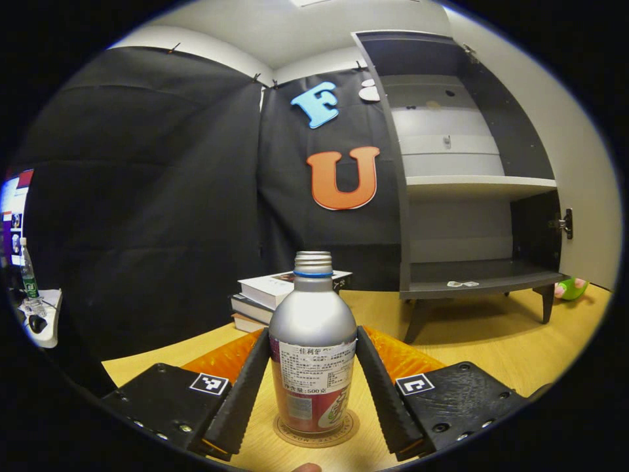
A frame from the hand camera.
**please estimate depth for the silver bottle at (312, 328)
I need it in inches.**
4.1

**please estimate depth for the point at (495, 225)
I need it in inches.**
16.4

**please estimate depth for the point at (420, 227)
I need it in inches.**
19.8

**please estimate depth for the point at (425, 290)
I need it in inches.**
11.4

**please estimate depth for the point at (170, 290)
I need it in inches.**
25.9

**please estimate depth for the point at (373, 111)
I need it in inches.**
30.3

